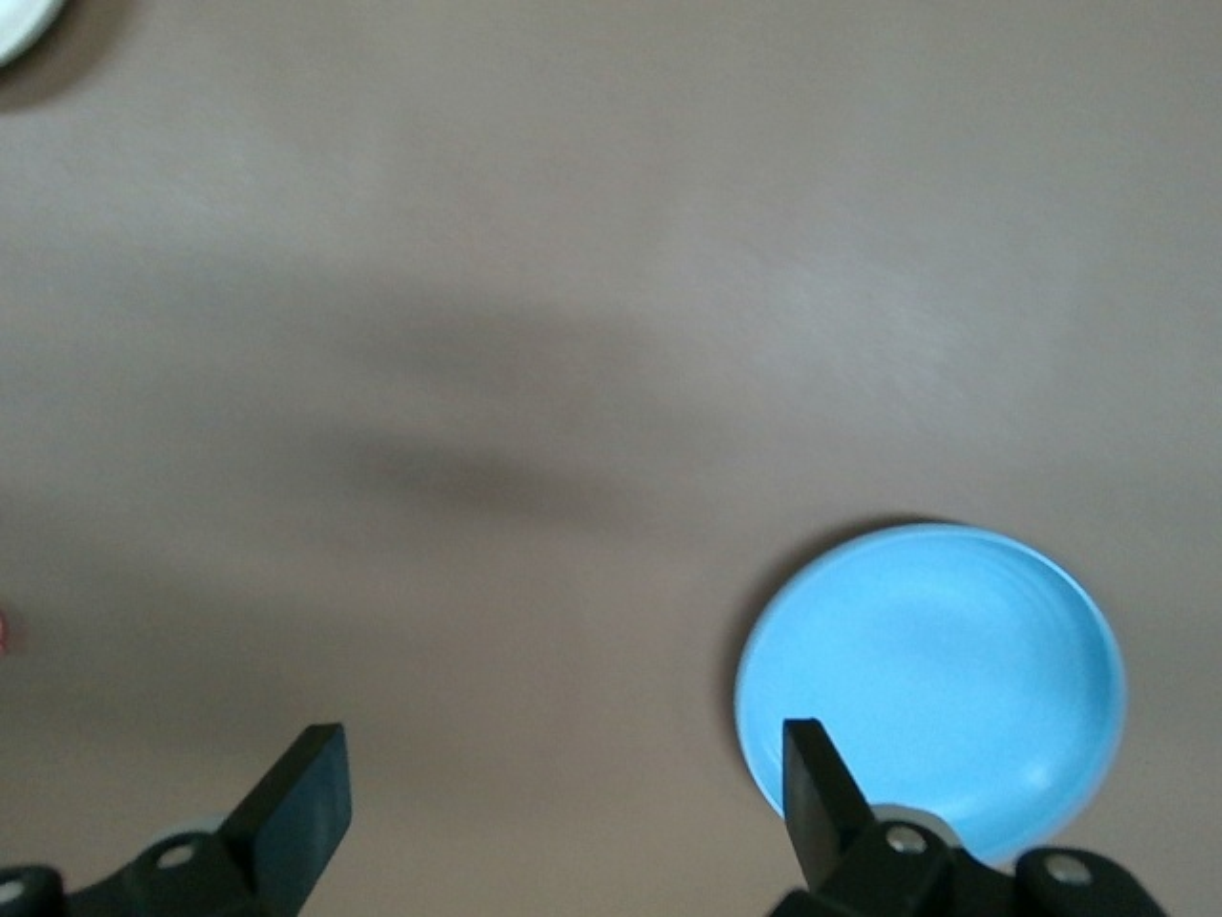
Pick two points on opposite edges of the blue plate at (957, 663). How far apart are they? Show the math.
Physical size ≈ 19.8 cm
Opposite edges: (750, 639), (1121, 728)
Apparent size = sqrt((1121 - 750)^2 + (728 - 639)^2) = 382 px
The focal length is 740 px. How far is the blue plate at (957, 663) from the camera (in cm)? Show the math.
Distance = focal length * physical size / apparent size = 740 * 19.8 / 382 = 38.4 cm
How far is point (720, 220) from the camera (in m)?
0.369
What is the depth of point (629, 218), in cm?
37.1
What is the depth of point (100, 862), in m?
0.457
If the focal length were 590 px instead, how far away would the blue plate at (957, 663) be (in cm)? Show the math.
Distance = focal length * physical size / apparent size = 590 * 19.8 / 382 = 30.6 cm
